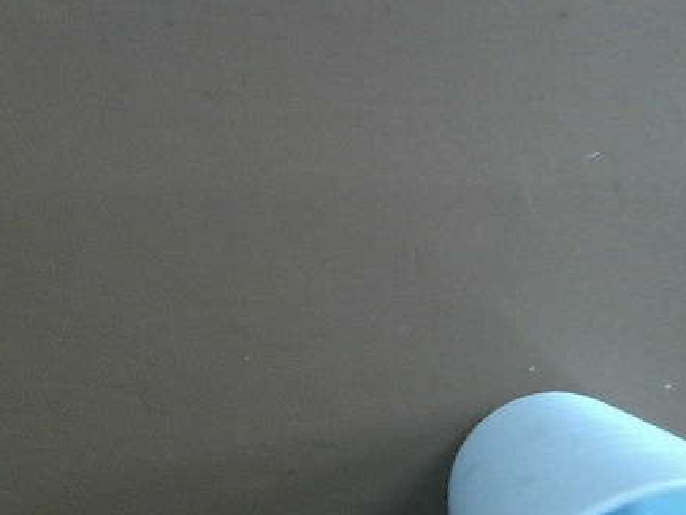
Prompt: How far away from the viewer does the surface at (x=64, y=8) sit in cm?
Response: 19.3 centimeters

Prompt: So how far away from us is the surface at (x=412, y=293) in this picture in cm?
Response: 20.2 centimeters

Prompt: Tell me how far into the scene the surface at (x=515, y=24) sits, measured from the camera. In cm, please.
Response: 19.6 centimeters

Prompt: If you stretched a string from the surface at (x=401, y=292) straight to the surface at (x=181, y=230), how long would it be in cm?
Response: 6.2 centimeters

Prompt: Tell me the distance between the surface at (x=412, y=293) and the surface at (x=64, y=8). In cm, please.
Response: 11.7 centimeters

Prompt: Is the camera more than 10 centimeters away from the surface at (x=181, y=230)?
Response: yes

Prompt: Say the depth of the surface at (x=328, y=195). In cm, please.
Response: 19.9 centimeters

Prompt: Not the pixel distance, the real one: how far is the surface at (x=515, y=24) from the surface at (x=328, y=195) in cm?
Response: 6.7 centimeters

